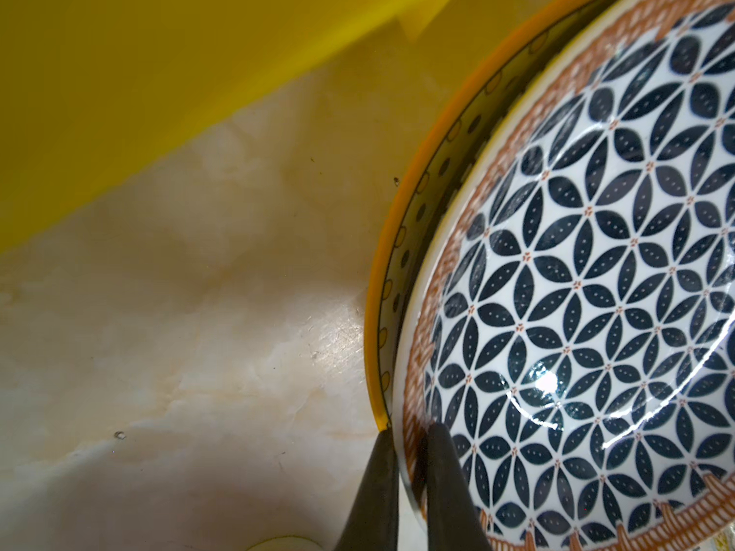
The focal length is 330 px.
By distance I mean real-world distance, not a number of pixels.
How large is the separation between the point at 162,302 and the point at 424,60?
0.120 m

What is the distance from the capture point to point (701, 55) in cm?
8.1

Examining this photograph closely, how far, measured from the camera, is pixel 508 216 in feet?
0.326

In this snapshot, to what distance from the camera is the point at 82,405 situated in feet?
0.443

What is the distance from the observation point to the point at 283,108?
0.108m

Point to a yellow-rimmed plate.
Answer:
(380, 307)

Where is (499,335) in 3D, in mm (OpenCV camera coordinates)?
(50, 21, 118)

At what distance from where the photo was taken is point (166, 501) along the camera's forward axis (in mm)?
156

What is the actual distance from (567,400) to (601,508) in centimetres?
4.7

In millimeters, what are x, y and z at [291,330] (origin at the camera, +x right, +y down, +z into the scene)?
(-29, 20, 136)

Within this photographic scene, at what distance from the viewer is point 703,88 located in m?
0.089

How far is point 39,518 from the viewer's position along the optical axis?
149mm

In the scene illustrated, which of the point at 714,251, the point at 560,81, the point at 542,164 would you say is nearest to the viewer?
the point at 560,81

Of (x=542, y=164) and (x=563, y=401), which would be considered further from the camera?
(x=563, y=401)

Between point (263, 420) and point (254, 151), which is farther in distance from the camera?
point (263, 420)

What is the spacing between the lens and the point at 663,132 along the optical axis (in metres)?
0.098

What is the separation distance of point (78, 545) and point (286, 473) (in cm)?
8.4

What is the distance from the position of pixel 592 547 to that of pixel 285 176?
185mm
